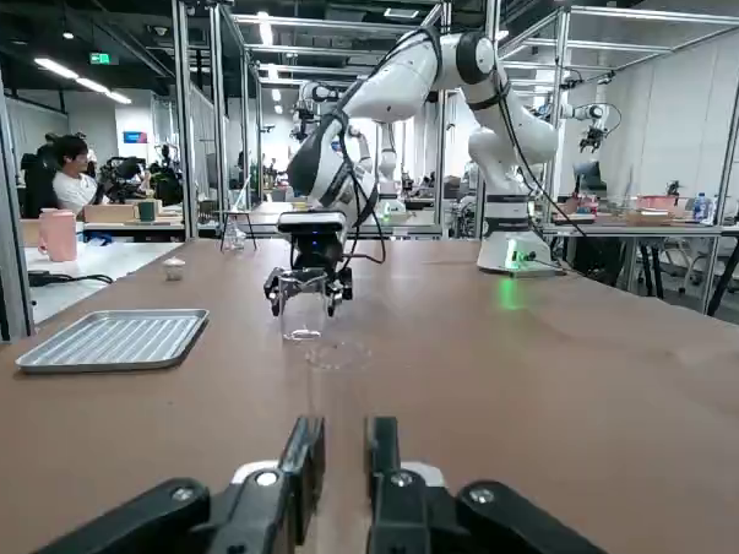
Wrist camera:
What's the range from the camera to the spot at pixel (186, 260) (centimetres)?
141.3 centimetres
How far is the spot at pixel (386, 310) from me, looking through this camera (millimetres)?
889 millimetres
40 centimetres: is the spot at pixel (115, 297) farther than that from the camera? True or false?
True
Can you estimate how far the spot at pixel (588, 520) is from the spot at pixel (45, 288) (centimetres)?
117.2 centimetres
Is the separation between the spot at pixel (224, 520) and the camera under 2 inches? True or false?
False
